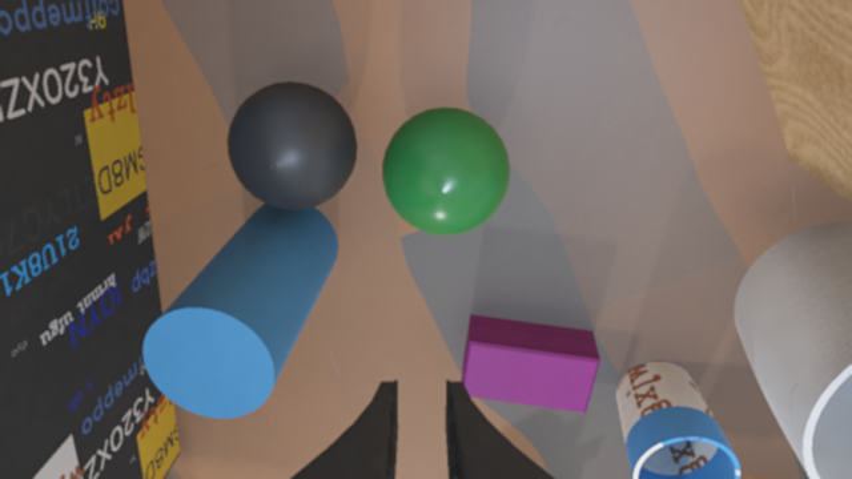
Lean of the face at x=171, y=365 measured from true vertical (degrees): 90°
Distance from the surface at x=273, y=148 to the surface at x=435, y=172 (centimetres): 5 cm
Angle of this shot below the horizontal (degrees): 64°
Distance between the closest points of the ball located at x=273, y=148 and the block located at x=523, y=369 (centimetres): 7 cm
